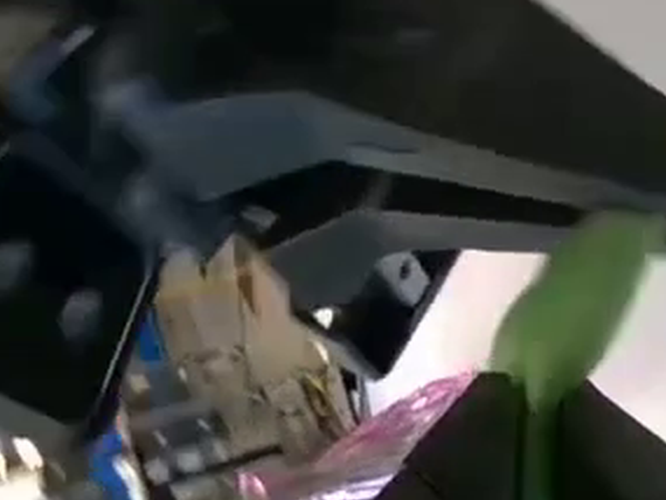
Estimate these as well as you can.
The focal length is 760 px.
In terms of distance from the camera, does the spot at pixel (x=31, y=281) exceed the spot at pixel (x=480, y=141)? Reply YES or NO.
YES.
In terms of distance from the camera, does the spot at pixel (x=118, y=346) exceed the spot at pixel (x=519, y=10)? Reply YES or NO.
YES.
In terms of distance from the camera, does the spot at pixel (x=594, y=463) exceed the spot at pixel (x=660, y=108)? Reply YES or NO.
NO.
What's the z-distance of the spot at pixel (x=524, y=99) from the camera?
Roughly 10.3 cm.
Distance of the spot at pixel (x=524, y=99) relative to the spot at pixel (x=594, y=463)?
Roughly 5.2 cm.
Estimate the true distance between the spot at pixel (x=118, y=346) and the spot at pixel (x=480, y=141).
Roughly 8.7 cm.
